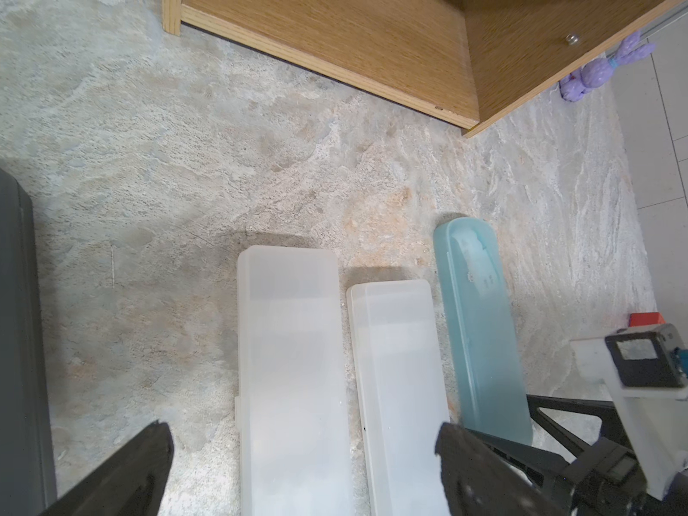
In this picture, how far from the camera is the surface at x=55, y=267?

about 14 cm

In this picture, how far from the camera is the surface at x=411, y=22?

about 30 cm

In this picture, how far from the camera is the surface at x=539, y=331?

about 36 cm

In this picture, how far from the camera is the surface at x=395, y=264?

about 27 cm

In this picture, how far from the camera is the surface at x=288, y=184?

about 22 cm

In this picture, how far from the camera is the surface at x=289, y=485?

about 16 cm

